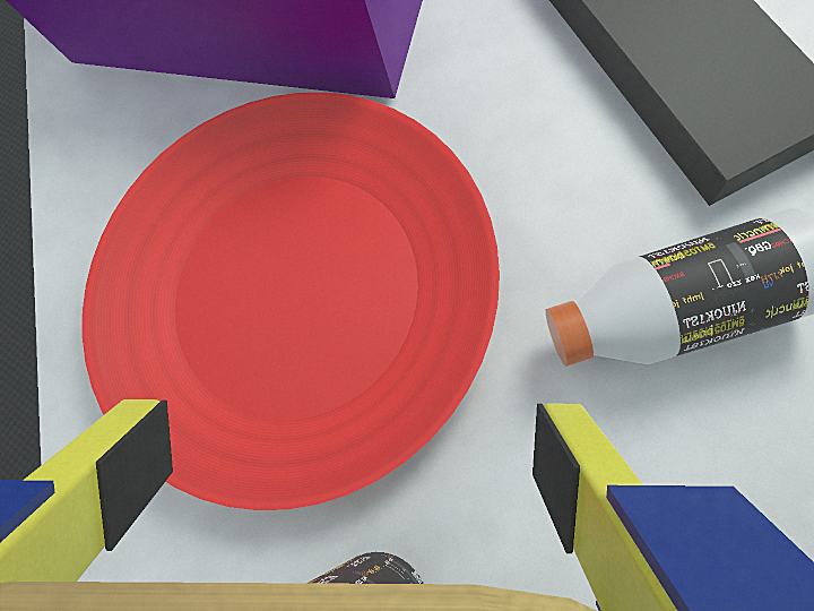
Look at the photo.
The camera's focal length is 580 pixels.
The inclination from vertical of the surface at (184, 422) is 67°.
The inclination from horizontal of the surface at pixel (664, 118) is 90°.
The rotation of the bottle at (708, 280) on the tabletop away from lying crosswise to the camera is 16°.
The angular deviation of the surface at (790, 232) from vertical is 69°.
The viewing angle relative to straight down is 19°.
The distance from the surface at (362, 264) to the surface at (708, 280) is 181 mm.
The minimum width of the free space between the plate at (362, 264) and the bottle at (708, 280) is 24 mm.
